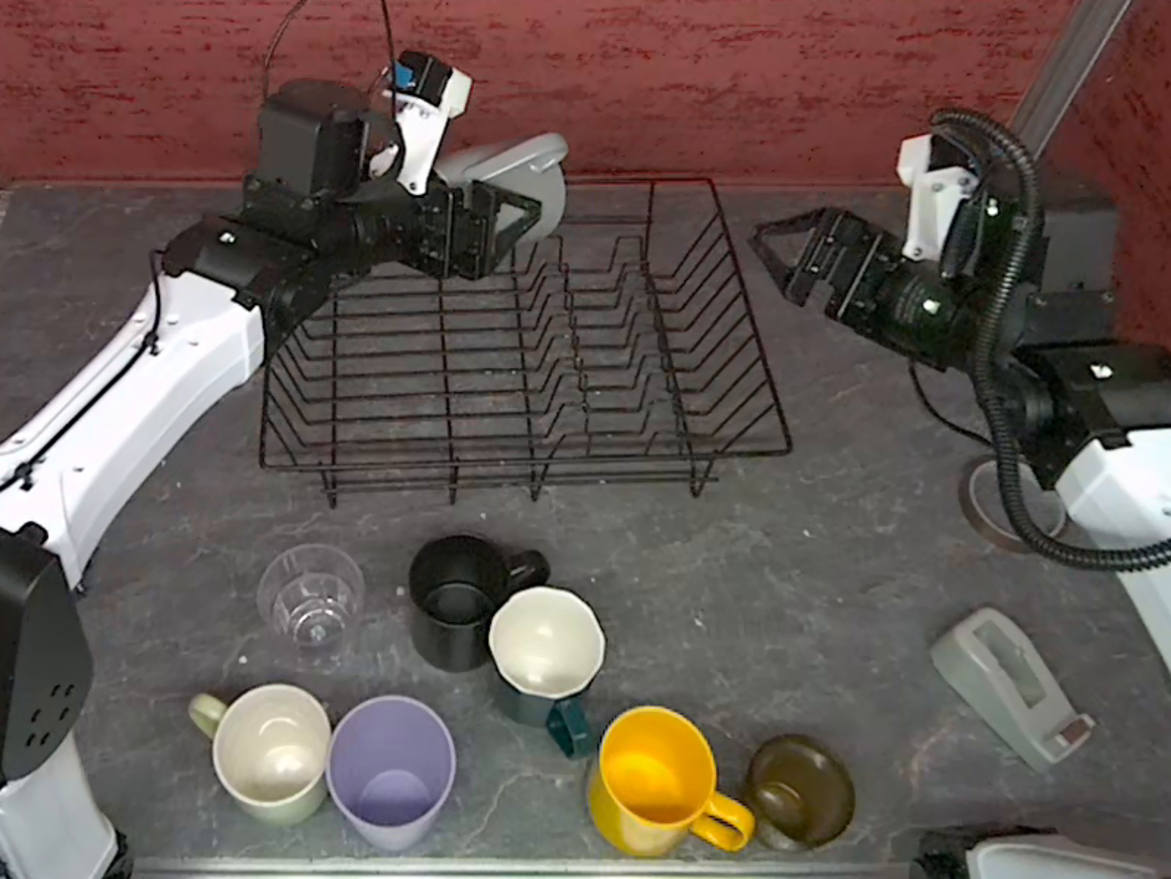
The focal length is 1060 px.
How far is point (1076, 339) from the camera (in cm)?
58.1
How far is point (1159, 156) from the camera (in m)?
1.018
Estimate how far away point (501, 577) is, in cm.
83.8
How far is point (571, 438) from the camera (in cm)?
94.8
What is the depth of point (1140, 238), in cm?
102.9
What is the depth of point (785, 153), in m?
1.238
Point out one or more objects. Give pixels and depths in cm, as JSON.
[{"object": "clear glass cup", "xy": [311, 599], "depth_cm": 91.5}]
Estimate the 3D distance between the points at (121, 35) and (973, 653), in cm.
98.0
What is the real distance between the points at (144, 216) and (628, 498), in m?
0.625
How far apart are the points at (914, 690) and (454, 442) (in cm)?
44.3
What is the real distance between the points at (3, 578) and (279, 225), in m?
0.273
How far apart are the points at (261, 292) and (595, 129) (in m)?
0.705
